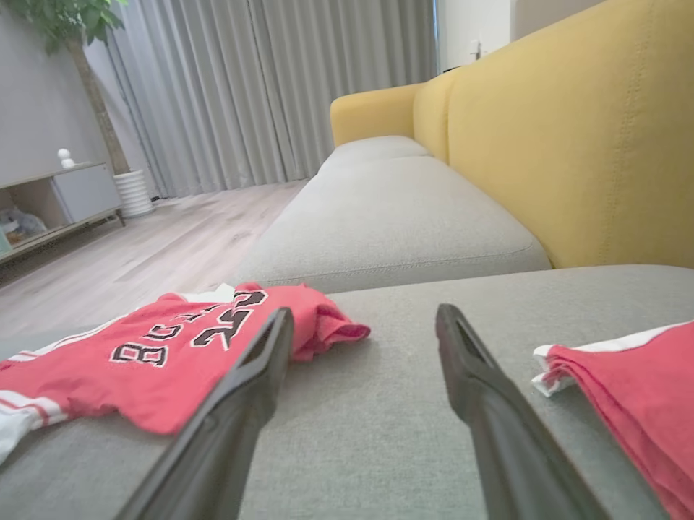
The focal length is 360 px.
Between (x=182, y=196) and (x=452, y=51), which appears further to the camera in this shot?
(x=182, y=196)

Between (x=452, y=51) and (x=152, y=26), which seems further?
(x=152, y=26)

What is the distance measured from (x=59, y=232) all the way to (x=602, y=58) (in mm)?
2765

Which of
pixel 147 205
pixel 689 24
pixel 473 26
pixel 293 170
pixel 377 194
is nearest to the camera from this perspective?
pixel 689 24

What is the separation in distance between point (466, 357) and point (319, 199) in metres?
0.884

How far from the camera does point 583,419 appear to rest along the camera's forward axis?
0.657 feet

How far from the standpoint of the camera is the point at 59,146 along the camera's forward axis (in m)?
2.720

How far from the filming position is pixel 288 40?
3.215 m

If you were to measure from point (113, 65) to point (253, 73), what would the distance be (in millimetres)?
1286

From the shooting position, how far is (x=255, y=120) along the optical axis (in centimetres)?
346.2

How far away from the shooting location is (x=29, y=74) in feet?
8.373

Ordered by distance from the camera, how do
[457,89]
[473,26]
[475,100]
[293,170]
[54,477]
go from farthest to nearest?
[293,170]
[473,26]
[457,89]
[475,100]
[54,477]

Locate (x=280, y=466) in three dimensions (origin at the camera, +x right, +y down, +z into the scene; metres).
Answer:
(-0.039, 0.120, 0.199)

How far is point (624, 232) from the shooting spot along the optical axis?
18.77 inches

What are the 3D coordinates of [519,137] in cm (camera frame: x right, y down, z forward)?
(34.8, -24.7, 72.4)

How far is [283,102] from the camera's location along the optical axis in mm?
3397

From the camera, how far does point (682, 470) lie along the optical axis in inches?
4.97

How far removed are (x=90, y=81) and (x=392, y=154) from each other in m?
2.590

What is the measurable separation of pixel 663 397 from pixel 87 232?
3.410m

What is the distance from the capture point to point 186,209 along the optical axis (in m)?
3.033

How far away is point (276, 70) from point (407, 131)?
149.1 centimetres

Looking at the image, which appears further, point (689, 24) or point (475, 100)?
point (475, 100)

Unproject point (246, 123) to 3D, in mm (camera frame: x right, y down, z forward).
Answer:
(-943, -1272, 3482)
